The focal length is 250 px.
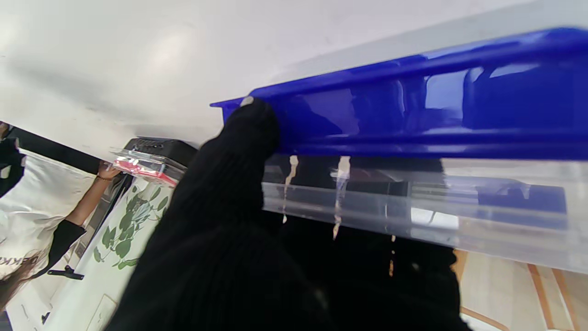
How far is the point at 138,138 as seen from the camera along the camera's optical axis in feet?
1.248

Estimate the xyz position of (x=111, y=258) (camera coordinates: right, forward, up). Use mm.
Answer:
(-685, 932, -357)

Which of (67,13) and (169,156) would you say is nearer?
(67,13)

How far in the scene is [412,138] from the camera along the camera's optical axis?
10.6cm

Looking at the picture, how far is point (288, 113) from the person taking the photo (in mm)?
125

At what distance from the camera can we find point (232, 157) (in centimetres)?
8.2

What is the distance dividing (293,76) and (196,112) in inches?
4.99

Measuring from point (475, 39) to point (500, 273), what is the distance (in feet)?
1.366

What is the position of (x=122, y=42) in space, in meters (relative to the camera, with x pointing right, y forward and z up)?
(-0.116, 0.168, 0.081)

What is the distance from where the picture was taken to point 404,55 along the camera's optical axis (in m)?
0.119

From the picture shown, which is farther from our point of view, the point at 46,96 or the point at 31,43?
the point at 46,96

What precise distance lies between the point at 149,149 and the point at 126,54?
0.743 ft

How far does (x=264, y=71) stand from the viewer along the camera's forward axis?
158mm

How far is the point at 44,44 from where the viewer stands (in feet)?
0.638

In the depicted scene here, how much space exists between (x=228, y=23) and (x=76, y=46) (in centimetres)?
14.3

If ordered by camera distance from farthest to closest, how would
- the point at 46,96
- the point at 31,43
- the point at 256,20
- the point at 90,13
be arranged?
the point at 46,96 → the point at 31,43 → the point at 90,13 → the point at 256,20

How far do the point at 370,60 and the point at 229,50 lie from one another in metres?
0.081

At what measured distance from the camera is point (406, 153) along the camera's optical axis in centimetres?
10.8

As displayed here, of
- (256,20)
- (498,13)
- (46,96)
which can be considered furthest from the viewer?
(46,96)

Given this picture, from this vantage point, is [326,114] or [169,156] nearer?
[326,114]

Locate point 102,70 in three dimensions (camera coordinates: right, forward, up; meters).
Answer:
(-0.163, 0.210, 0.079)

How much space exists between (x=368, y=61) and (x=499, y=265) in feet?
1.391

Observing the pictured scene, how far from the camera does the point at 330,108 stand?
116 mm
